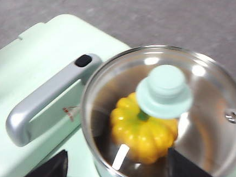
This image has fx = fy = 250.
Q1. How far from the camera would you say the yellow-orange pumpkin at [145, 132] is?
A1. 26.5 cm.

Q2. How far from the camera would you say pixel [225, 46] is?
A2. 48.1 cm.

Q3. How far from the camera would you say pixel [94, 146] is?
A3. 22.0 cm.

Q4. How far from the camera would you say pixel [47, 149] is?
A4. 29.5 cm.

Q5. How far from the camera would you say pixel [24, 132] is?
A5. 26.7 cm.

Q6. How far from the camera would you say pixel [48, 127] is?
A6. 28.9 cm.

